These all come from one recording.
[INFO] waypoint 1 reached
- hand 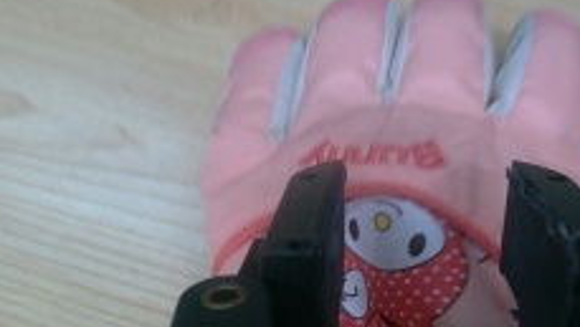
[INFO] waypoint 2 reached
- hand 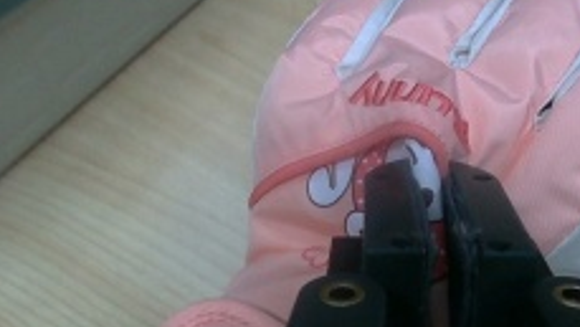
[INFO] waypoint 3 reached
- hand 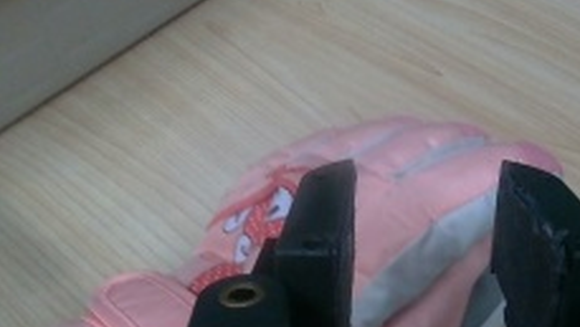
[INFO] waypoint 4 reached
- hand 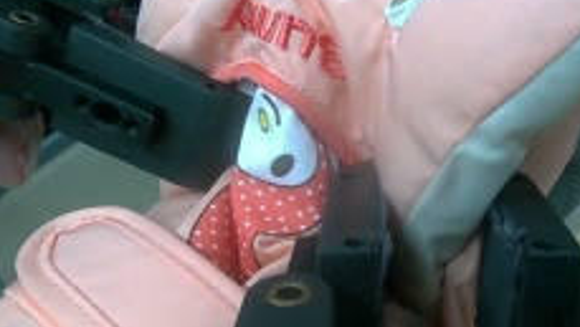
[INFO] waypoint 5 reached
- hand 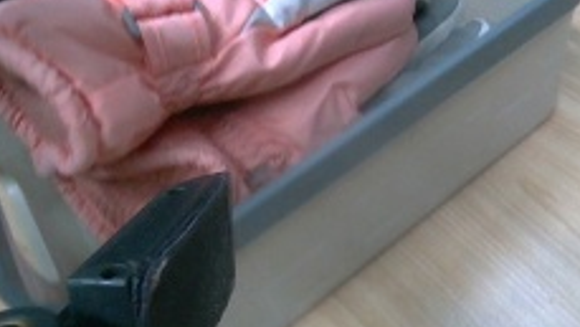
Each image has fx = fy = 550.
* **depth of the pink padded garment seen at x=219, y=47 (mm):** 190
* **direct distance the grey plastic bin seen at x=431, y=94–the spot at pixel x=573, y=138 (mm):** 116
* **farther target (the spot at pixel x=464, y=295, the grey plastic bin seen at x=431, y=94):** spot at pixel x=464, y=295
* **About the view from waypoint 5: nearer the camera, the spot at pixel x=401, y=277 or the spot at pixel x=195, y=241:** spot at pixel x=195, y=241
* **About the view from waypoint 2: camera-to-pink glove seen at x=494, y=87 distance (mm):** 131
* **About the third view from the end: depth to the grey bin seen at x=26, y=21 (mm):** 290
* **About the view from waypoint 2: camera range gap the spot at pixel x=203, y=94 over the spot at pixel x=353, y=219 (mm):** 190
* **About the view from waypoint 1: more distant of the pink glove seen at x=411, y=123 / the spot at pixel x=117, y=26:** spot at pixel x=117, y=26
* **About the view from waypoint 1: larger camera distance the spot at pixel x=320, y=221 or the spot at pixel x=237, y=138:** spot at pixel x=237, y=138
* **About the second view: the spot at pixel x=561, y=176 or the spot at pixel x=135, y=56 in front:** spot at pixel x=561, y=176
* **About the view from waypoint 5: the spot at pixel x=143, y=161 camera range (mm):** 197
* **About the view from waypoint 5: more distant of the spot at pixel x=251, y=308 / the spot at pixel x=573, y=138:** spot at pixel x=573, y=138
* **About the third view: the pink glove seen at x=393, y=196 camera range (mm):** 171
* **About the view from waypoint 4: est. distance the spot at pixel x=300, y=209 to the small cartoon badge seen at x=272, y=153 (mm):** 11
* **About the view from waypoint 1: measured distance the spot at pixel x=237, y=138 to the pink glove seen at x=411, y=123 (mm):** 46
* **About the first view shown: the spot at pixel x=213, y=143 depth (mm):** 150
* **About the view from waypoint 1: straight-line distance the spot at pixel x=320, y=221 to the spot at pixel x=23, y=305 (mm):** 114
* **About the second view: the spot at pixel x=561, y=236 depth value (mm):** 106
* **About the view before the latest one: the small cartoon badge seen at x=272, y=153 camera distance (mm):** 98
